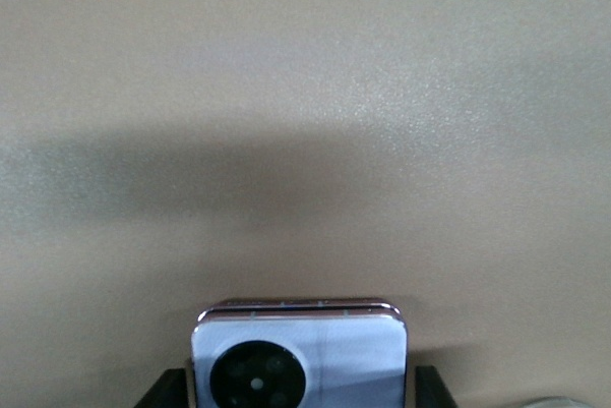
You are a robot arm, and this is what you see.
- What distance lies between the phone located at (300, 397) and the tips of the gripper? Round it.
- 3 centimeters from the fingertips.
